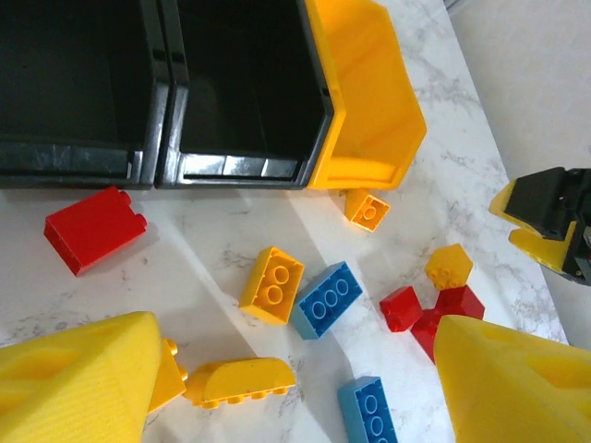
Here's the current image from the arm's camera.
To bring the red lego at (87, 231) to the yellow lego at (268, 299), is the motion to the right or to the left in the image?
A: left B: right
B
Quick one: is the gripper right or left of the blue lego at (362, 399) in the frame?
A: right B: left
B
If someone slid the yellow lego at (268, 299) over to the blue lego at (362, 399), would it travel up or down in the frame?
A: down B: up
A
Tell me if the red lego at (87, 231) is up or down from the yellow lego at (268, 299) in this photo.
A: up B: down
A
